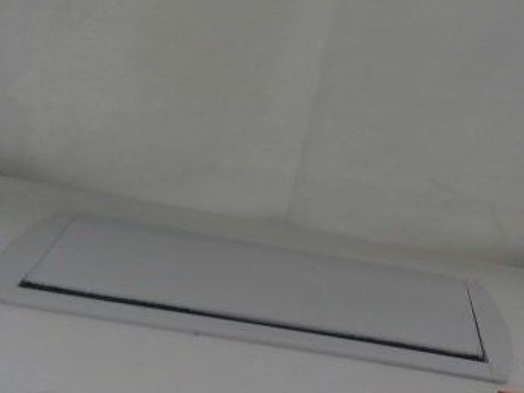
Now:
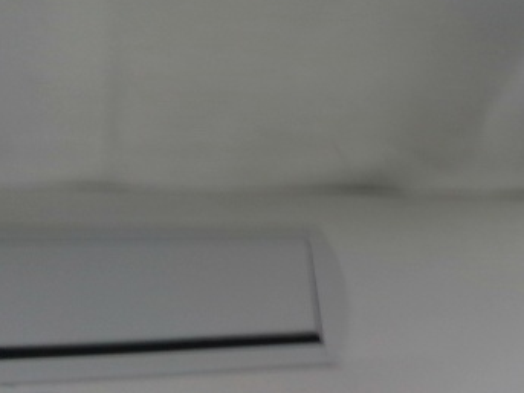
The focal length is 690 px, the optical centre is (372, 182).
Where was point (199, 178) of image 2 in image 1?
[371, 226]
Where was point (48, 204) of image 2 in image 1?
[239, 226]
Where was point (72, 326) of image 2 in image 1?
[252, 305]
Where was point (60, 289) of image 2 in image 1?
[244, 280]
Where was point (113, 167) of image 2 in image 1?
[301, 201]
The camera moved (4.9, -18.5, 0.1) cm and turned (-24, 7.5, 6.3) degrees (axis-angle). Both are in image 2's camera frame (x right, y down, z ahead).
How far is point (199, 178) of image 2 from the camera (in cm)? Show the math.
Same point in image 1: (371, 226)
Lens distortion: small
With the camera's turn undone = (371, 226) rotated by (24, -7.5, -6.3) degrees = (264, -70)
Disparity in y = -70 − 178 = -248 px
Pixels from centre = -70 − 182 = -252 px
Depth = (focal length × move down − pixels from centre × move ahead) / disparity = (690 × (-18.5) − (-252) × 0.1) / (-248) = (-12765 − (-25.2)) / (-248) = -12739.8 / (-248) = 51.4 cm
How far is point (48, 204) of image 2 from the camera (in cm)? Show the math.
Same point in image 1: (239, 226)
Lens distortion: small
With the camera's turn undone = (239, 226) rotated by (24, -7.5, -6.3) degrees = (119, -56)
Disparity in y = -56 − 204 = -260 px
Pixels from centre = -56 − 182 = -238 px
Depth = (focal length × move down − pixels from centre × move ahead) / disparity = (690 × (-18.5) − (-238) × 0.1) / (-260) = (-12765 − (-23.8)) / (-260) = -12741.2 / (-260) = 49.0 cm
